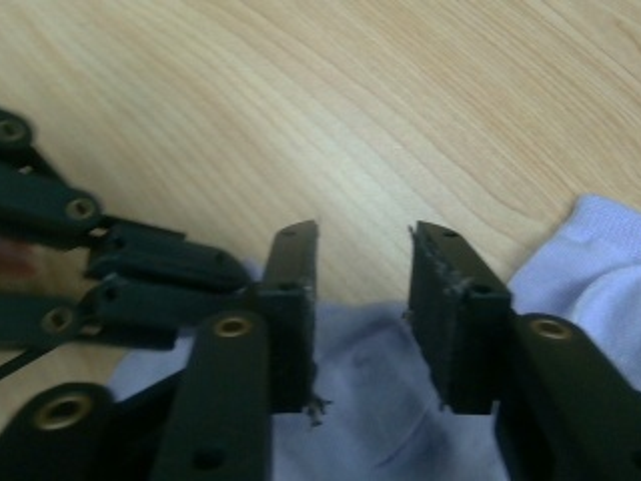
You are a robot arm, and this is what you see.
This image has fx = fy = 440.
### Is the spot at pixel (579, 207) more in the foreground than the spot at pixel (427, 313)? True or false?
false

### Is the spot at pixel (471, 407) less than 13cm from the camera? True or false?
true

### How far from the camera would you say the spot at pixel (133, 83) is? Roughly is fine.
Roughly 17cm from the viewpoint.

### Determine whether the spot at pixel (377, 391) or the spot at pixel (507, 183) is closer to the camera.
I'd say the spot at pixel (377, 391).

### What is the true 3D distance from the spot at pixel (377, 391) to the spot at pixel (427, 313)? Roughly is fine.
It's about 4cm.

